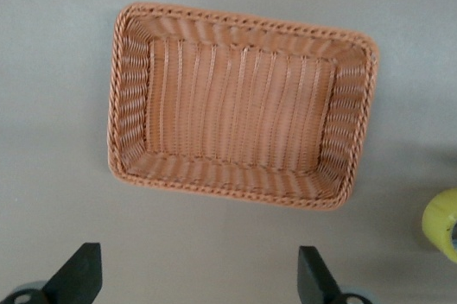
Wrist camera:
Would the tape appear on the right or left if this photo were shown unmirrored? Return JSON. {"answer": "right"}
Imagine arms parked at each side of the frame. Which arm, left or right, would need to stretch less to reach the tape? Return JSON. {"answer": "right"}
